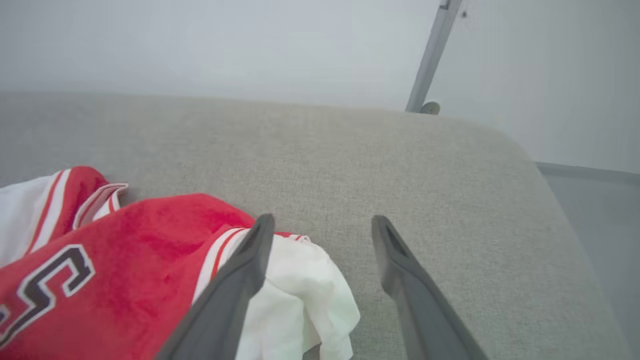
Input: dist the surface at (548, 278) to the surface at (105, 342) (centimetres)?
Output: 35.4 centimetres
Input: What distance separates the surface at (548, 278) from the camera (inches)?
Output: 8.8 inches
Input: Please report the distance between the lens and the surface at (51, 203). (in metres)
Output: 0.203 metres
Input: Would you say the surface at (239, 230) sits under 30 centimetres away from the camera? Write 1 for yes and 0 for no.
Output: 1
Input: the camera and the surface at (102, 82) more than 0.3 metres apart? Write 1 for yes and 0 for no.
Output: 1
